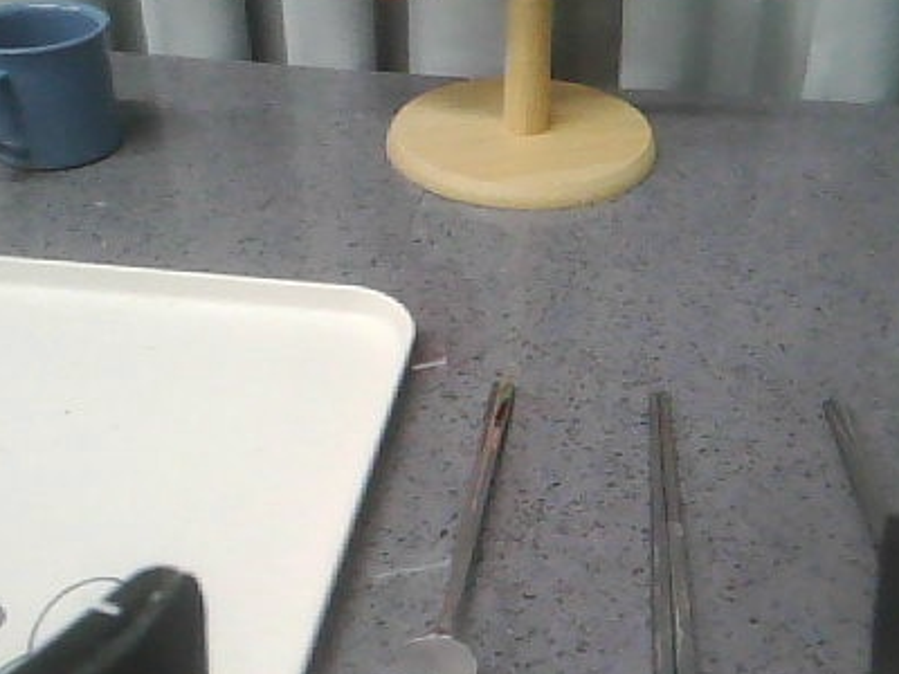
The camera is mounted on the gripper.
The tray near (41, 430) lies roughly 34 cm from the fingertips.
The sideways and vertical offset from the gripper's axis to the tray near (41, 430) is 18 cm left and 10 cm down.
